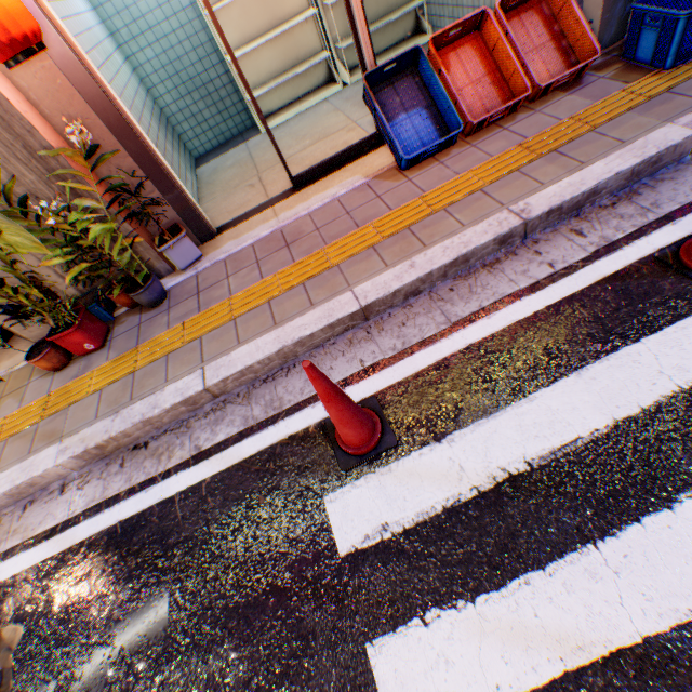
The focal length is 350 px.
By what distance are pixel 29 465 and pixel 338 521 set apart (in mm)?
2742

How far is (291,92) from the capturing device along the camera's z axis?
580 cm

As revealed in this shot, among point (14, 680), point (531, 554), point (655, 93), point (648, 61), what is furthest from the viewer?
point (648, 61)

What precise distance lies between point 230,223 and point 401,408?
10.6 feet

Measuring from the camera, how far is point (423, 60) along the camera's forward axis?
335 cm

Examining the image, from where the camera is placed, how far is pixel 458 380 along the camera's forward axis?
2.26m

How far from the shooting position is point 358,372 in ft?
8.41

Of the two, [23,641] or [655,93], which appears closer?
[23,641]

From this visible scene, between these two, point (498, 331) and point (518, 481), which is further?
point (498, 331)

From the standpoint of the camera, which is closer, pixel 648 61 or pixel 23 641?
pixel 23 641

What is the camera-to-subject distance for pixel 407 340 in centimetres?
257

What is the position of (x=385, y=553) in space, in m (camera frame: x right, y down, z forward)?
(0.21, 1.10, 1.83)

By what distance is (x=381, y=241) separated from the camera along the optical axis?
3025 millimetres

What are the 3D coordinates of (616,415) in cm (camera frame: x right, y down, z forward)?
(144, 37, 184)

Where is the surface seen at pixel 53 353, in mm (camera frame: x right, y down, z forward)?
(-2902, 70, 3434)

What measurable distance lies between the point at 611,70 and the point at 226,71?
5.22 m

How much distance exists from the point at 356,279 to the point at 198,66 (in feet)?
16.7

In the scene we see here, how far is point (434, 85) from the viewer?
3.39 metres

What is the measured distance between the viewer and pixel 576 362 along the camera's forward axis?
2068 millimetres

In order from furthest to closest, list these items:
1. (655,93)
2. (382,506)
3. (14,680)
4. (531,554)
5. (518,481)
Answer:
(655,93), (14,680), (382,506), (518,481), (531,554)

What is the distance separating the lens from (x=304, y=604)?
5.97 feet

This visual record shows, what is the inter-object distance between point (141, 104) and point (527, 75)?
4622 millimetres

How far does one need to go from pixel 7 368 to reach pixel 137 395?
95.7 inches
